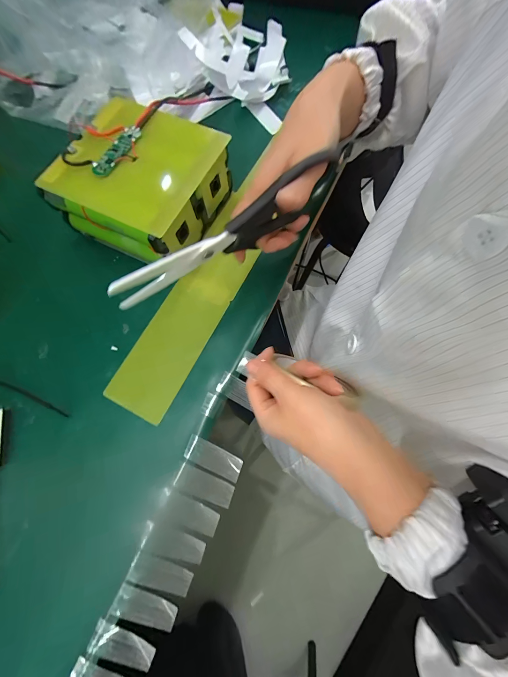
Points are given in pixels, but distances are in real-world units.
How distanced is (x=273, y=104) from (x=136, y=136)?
0.234 meters

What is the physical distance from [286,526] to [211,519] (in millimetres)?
749

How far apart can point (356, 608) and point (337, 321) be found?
3.062ft

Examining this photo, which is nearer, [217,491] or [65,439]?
[217,491]

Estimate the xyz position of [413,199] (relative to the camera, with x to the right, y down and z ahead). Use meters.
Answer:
(0.138, -0.120, 0.233)

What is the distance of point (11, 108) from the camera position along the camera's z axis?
1.253 ft

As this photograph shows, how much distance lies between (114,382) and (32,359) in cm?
9.8

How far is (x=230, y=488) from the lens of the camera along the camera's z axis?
0.237 m

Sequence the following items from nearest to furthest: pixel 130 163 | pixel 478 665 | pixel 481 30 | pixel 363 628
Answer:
1. pixel 478 665
2. pixel 481 30
3. pixel 130 163
4. pixel 363 628

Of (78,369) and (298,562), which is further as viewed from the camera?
(298,562)

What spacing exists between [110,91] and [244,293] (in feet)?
1.124

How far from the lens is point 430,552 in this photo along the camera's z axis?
139 millimetres

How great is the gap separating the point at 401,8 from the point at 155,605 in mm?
536

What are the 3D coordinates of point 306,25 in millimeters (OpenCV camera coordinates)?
(89, -527, 453)

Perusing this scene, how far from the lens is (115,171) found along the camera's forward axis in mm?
255

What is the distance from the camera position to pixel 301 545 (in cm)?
82.0

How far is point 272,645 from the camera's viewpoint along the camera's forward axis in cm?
73.8

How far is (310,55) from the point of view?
46.0 centimetres

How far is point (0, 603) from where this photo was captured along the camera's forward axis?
0.213 meters

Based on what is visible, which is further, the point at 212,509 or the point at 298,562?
the point at 298,562

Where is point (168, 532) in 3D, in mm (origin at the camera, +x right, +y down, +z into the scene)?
(-72, 162, 224)

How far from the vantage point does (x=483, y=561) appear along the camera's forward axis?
139 millimetres

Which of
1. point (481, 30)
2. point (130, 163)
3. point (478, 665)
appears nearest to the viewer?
point (478, 665)
